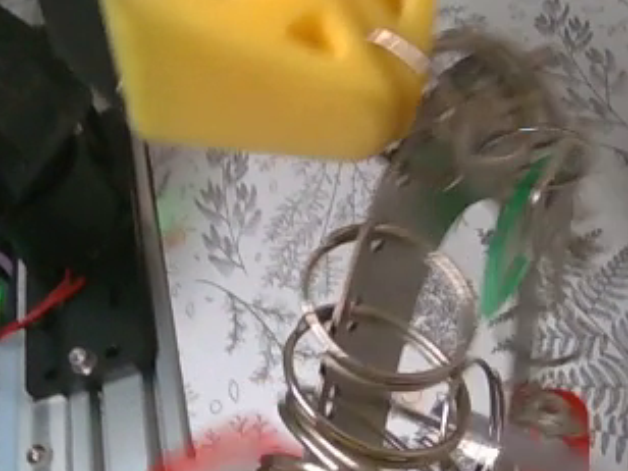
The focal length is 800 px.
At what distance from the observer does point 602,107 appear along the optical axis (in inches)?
16.29

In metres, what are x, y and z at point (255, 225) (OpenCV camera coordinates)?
(-0.032, -0.006, 0.432)

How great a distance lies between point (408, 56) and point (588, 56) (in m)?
0.371

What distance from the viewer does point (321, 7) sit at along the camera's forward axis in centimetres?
9.6

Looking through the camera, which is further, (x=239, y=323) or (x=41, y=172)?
(x=239, y=323)

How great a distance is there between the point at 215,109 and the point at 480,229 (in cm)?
29.9

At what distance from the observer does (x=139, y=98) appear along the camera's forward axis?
0.106 meters

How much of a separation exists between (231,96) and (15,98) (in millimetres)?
280

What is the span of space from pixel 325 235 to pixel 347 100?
31.8cm

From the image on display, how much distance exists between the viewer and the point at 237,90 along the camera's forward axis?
0.100m

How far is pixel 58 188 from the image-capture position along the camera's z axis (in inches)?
15.25

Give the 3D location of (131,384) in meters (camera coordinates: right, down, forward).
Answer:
(-0.092, 0.074, 0.394)

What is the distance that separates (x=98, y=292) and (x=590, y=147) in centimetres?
26.2

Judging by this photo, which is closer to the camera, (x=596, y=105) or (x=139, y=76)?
(x=139, y=76)

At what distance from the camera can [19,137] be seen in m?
0.347

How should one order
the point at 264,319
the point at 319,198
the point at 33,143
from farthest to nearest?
the point at 319,198 > the point at 264,319 > the point at 33,143

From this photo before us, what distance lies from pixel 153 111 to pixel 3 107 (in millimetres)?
267

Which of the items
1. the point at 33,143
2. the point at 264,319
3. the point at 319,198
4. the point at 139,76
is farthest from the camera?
the point at 319,198

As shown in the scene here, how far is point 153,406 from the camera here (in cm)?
38.4

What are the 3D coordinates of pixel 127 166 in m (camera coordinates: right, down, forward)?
(-0.113, -0.042, 0.474)

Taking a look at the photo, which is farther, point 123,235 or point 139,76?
point 123,235

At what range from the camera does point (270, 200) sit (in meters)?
0.439

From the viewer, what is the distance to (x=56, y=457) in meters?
0.379
